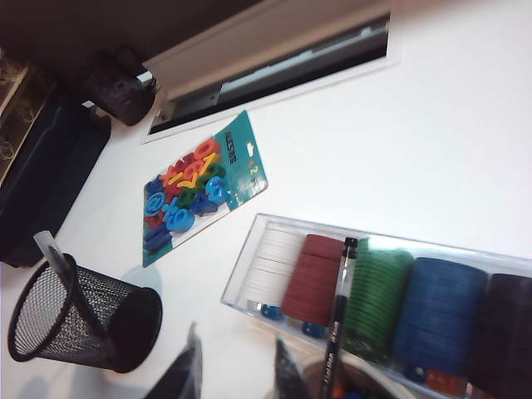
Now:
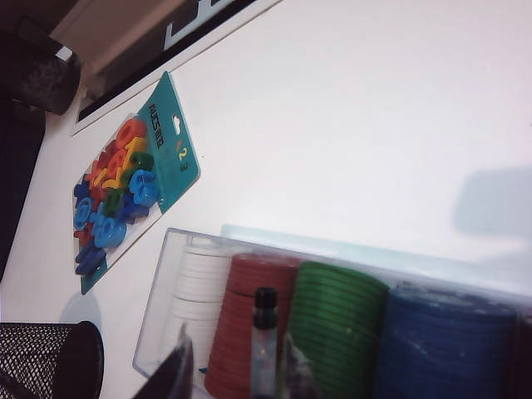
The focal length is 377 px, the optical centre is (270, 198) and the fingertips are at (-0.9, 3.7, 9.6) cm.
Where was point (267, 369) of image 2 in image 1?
[347, 283]
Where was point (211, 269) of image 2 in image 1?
[288, 242]
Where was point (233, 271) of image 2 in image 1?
[308, 242]
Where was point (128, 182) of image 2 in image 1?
[204, 184]
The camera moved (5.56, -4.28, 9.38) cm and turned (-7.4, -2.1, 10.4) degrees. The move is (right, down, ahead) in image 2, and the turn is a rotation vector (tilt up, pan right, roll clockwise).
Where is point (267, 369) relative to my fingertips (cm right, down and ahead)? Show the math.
Same point in image 1: (347, 283)
Lens distortion: small
Corrected for the turn = (347, 283) rotated by (7.4, 2.1, -10.4) degrees = (370, 218)
Shift in y = 218 - 369 = -151 px
Pixels from centre = 218 - 198 = 20 px
Depth = (focal length * move down - pixels from centre * move ahead) / shift = (377 * (-4.28) - 20 * 9.38) / (-151) = (-1613.56 - 187.6) / (-151) = -1801.16 / (-151) = 11.9 cm
Right of the camera = (x - centre x) * depth / focal length = (267 - 270) * 11.9 / 377 = -0.1 cm
Down from the camera = (y - centre y) * depth / focal length = (369 - 198) * 11.9 / 377 = 5.4 cm
From the fingertips = (right, down, depth) - fingertips = (-0.1, 5.4, 11.9) - (-0.9, 3.7, 9.6) = (0.8, 1.7, 2.3) cm
If I closed now, would that point be between the fingertips? no
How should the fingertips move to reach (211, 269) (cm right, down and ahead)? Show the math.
Same point in image 1: (288, 242)
Lens distortion: small
Corrected for the turn = (288, 242) rotated by (7.4, 2.1, -10.4) degrees = (305, 188)
Shift in x = 305 - 211 = 94 px
Pixels from centre = 305 - 270 = 35 px
Depth = (focal length * move right - pixels from centre * move ahead) / shift = (377 * 5.56 - 35 * 9.38) / 94 = (2096.12 - 328.3) / 94 = 1767.82 / 94 = 18.8 cm
Right of the camera = (x - centre x) * depth / focal length = (211 - 270) * 18.8 / 377 = -2.9 cm
Down from the camera = (y - centre y) * depth / focal length = (269 - 198) * 18.8 / 377 = 3.5 cm
From the fingertips = (right, down, depth) - fingertips = (-2.9, 3.5, 18.8) - (-0.9, 3.7, 9.6) = (-2.0, -0.2, 9.2) cm
If I closed now, would that point be between the fingertips? no
